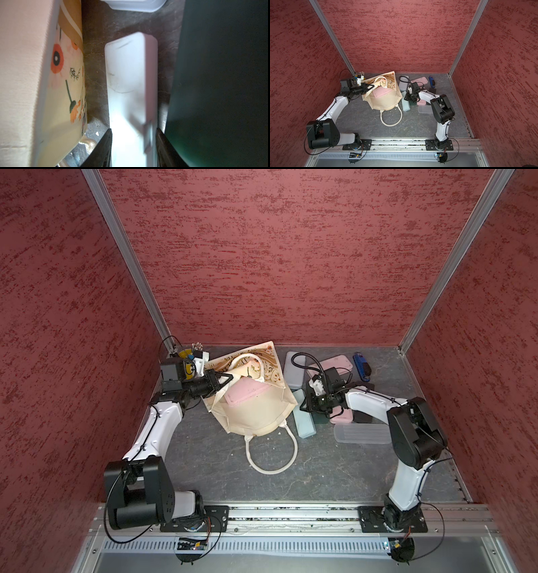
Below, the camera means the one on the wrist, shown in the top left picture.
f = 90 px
[request] Compute the x-y correction (gripper frame, no approach) needed to point the gripper at the pale blue case at <130, 64>. (Unit: millimetres) No need to be exact.
[reply] 3 mm left, 59 mm up
